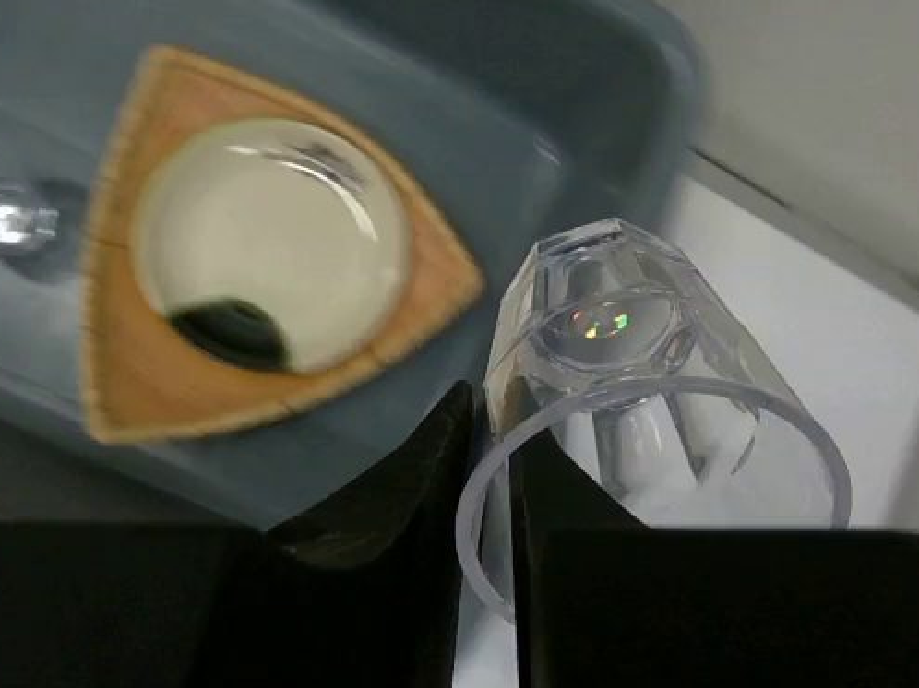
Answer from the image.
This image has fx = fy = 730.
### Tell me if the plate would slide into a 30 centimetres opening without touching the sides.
yep

